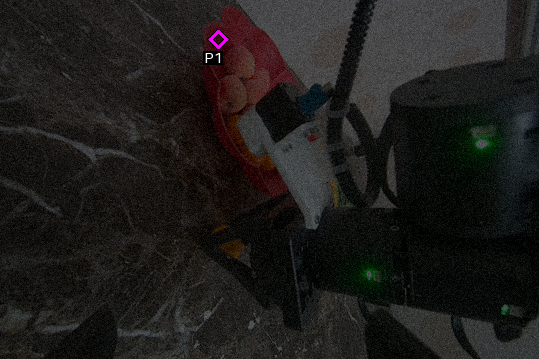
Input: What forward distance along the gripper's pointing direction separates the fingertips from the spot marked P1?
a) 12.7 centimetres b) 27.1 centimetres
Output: b
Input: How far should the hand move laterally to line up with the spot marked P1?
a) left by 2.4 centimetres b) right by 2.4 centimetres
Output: a
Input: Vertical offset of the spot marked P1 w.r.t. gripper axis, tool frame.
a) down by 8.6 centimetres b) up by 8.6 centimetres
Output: b
